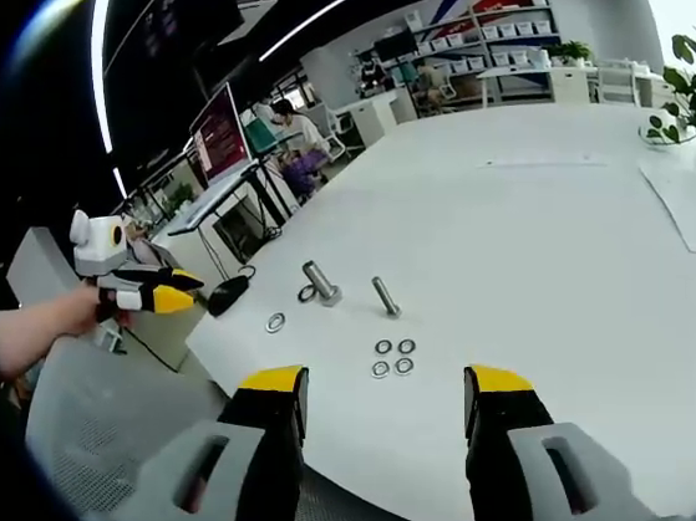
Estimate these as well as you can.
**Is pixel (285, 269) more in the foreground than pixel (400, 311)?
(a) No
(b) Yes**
a

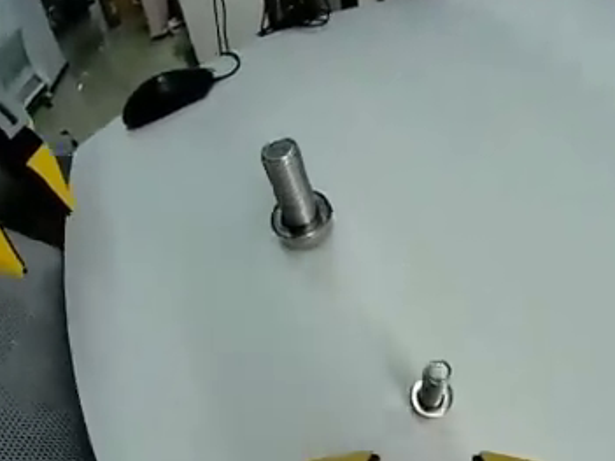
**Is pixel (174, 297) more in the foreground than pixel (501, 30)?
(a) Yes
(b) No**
a

